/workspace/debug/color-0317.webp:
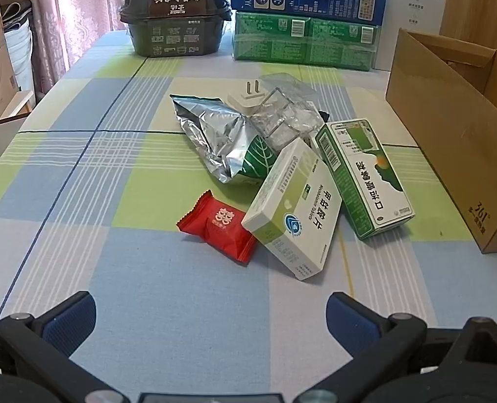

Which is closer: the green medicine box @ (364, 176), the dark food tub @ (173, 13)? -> The green medicine box
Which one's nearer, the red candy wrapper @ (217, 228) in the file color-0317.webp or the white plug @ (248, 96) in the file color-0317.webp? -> The red candy wrapper
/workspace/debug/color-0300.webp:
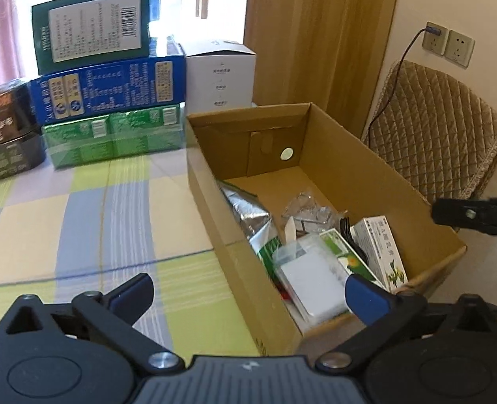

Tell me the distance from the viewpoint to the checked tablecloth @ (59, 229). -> Roughly 36.7cm
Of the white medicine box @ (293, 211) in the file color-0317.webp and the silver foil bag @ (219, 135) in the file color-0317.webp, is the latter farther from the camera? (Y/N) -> Y
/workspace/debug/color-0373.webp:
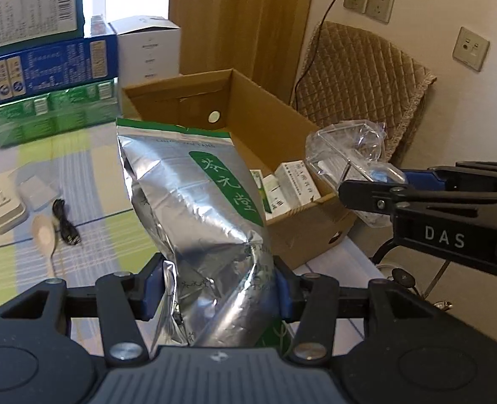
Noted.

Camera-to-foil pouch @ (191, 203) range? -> Roughly 13.1cm
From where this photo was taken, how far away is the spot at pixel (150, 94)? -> Roughly 45.7cm
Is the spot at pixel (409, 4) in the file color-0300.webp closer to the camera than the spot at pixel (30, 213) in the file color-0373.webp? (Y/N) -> N
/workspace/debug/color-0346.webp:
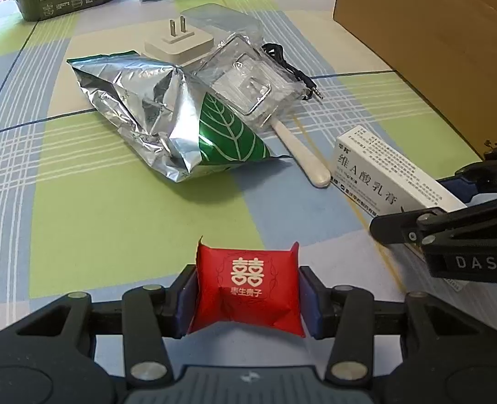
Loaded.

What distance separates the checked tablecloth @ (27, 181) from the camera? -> Roughly 21.3cm
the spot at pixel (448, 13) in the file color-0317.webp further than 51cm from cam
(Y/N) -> Y
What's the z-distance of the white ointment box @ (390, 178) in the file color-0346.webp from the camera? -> Roughly 18.8cm
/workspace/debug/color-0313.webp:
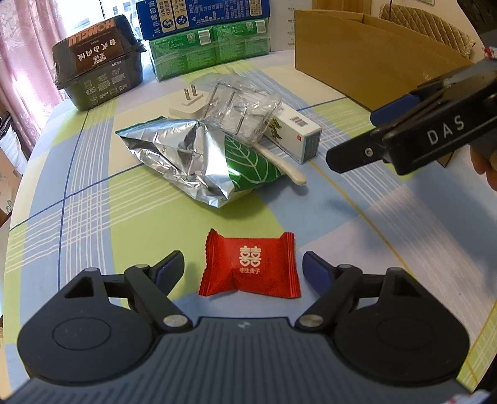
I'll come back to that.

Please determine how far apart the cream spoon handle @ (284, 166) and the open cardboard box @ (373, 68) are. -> Roughly 20.5cm
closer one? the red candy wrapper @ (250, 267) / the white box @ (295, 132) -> The red candy wrapper
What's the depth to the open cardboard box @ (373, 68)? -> Roughly 24.0cm
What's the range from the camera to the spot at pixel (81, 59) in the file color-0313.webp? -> Roughly 28.5cm
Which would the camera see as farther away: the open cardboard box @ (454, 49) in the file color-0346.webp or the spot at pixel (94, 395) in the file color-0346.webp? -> The open cardboard box @ (454, 49) in the file color-0346.webp
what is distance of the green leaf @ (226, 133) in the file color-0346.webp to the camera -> Roughly 21.4cm
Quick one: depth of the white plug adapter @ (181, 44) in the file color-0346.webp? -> Roughly 28.7cm
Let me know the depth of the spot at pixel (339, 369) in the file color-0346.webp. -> Roughly 6.2cm
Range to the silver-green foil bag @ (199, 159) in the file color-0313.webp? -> Roughly 19.4cm
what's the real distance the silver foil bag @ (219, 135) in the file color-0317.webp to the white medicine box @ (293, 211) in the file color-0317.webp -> Roughly 14.5cm
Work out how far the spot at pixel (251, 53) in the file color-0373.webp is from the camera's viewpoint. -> Roughly 87.7cm
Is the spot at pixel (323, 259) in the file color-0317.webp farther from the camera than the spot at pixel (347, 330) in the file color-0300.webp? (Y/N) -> Y
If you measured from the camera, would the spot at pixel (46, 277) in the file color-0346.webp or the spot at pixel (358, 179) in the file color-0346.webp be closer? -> The spot at pixel (46, 277) in the file color-0346.webp
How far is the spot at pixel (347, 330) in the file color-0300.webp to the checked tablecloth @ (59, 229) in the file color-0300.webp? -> Roughly 39.5cm
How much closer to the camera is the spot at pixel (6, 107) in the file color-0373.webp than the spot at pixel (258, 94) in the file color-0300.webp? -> 31.7cm
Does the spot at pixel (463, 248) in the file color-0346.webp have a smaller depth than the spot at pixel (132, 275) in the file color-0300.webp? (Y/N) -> Y
